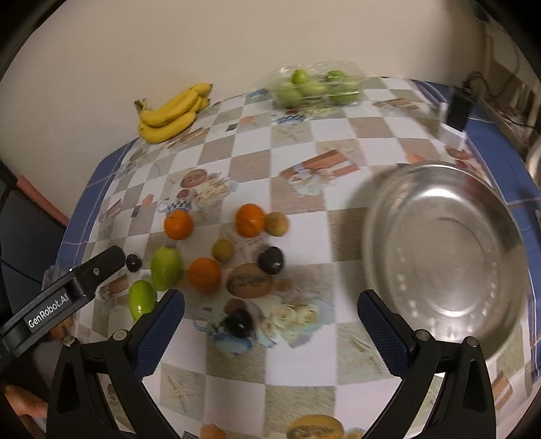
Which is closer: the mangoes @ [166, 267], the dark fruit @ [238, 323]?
dark fruit
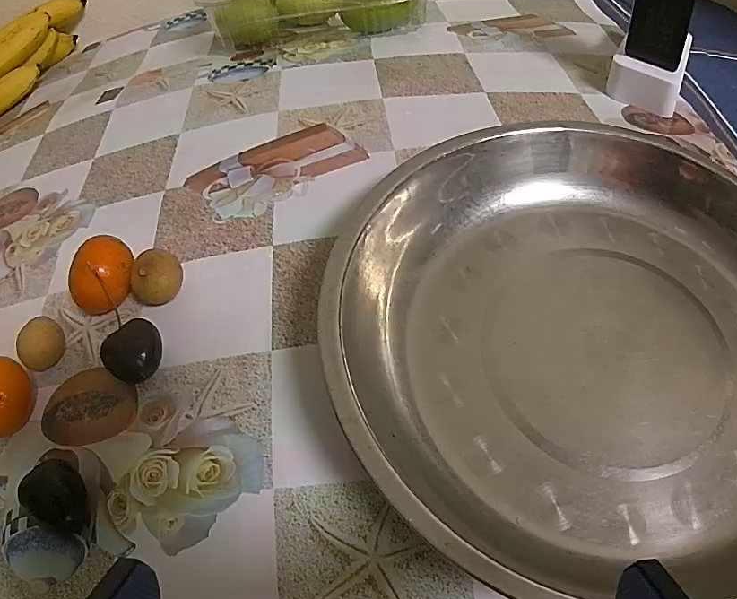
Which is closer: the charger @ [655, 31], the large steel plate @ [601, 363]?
large steel plate
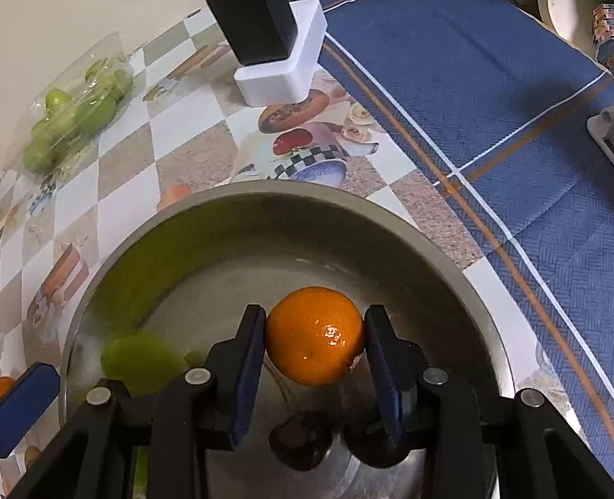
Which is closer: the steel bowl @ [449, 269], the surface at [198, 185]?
steel bowl @ [449, 269]
